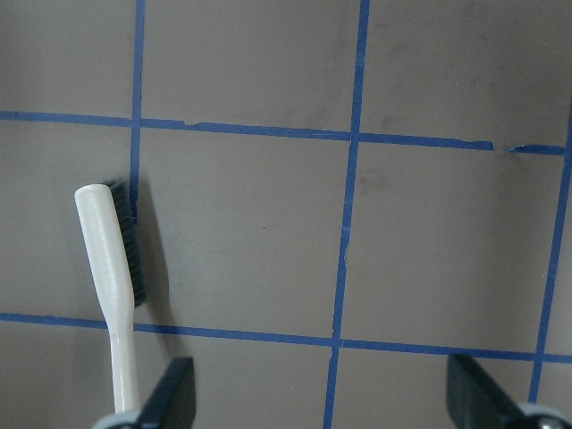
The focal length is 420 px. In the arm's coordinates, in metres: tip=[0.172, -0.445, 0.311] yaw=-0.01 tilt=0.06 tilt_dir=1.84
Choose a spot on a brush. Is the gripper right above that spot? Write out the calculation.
Brush: pixel (105, 219)
Spot straight below the gripper: (305, 253)
Gap right in the picture ~ -0.202 m
Gap up in the picture ~ 0.047 m
Picture right, in the arm's axes = (cos(yaw), sin(yaw)) = (cos(-0.01), sin(-0.01)) = (1.000, -0.010)
Picture up, in the arm's axes = (-sin(yaw), cos(yaw)) = (0.010, 1.000)
Move = gap right * picture right + gap up * picture up = -0.202 * (1.000, -0.010) + 0.047 * (0.010, 1.000) = (-0.202, 0.049) m
New position = tip + move = (0.172, -0.445) + (-0.202, 0.049) = (-0.030, -0.396) m
Length of the move = sqrt((-0.202)**2 + 0.049**2) = 0.208 m
Lined up (within 0.02 m)? 0.208 >= 0.02, so no
